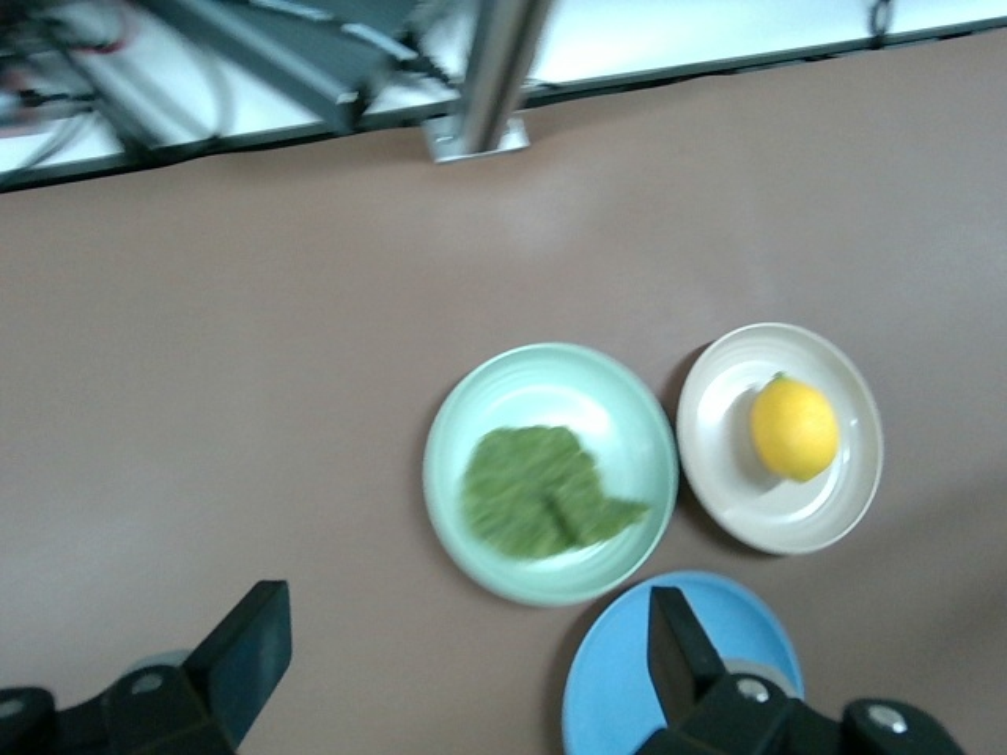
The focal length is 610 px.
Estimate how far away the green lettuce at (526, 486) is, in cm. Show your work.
Real size ≈ 11.4 cm
Edges: (481, 441), (585, 545)
Apparent size = sqrt((585 - 481)^2 + (545 - 441)^2) = 147 px
Distance from the camera = focal length * real size / apparent size = 610 * 11.4 / 147 = 47.3 cm
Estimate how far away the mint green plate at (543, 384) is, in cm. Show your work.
Real size ≈ 20.5 cm
Edges: (550, 343), (550, 604)
Apparent size = 604 - 343 = 261 px
Distance from the camera = focal length * real size / apparent size = 610 * 20.5 / 261 = 47.9 cm
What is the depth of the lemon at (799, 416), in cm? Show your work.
Real size ≈ 8.0 cm
Edges: (773, 470), (814, 387)
Apparent size = sqrt((814 - 773)^2 + (470 - 387)^2) = 93 px
Distance from the camera = focal length * real size / apparent size = 610 * 8.0 / 93 = 52.5 cm
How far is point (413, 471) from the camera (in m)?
0.48
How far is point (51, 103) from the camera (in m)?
0.47
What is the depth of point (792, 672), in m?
0.49
